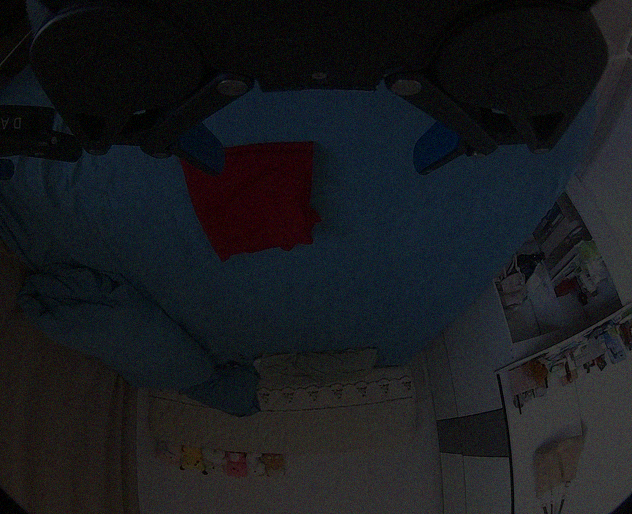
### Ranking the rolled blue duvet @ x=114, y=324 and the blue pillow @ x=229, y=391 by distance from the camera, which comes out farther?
The blue pillow

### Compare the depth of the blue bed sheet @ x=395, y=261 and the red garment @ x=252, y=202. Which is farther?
The blue bed sheet

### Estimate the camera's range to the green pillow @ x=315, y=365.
138.9 cm

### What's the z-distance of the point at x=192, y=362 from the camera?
110.1 cm

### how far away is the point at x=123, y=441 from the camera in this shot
88.5 cm

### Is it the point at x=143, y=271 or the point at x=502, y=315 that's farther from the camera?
The point at x=502, y=315

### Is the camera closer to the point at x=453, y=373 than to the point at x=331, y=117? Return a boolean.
False

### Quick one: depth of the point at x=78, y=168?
41.4 cm

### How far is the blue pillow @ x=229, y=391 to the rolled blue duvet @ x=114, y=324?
104.4 cm

